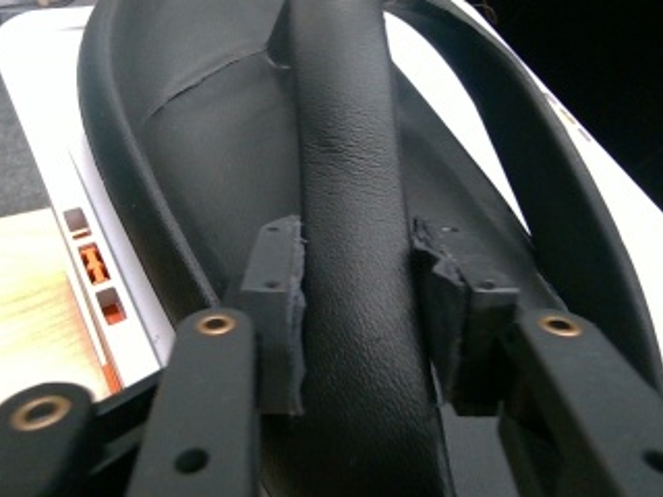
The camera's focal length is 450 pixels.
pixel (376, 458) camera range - 7.9 cm
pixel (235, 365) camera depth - 6.2 cm
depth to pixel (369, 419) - 8.1 cm
